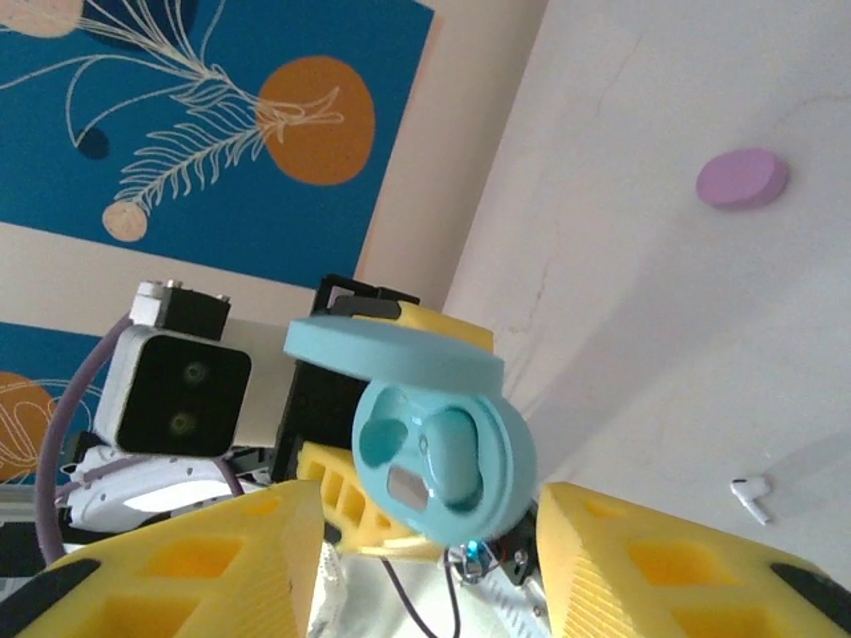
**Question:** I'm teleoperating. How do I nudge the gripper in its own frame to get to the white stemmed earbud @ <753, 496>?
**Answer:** 22.1 cm right; 19.4 cm down; 19.3 cm forward

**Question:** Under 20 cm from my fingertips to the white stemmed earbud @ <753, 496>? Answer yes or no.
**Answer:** No

